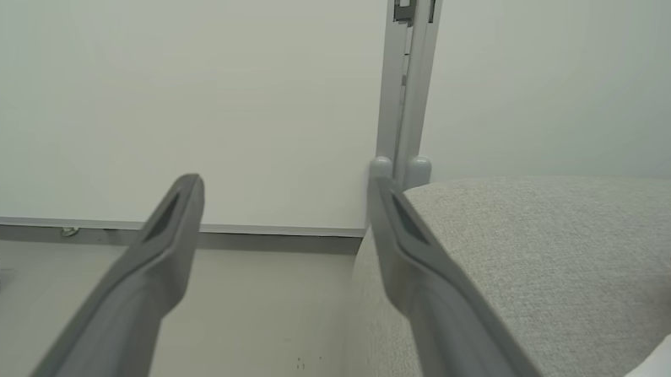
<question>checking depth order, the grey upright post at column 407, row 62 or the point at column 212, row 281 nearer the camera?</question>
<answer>The grey upright post at column 407, row 62.</answer>
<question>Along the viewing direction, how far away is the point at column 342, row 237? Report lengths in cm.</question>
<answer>84.5 centimeters.</answer>
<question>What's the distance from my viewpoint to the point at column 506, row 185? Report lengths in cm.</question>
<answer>45.7 centimeters.</answer>
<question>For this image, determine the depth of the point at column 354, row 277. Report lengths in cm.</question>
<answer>51.8 centimeters.</answer>
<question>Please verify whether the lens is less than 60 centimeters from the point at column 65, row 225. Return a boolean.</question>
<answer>False</answer>
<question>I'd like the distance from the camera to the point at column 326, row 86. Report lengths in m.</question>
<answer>0.684 meters.</answer>
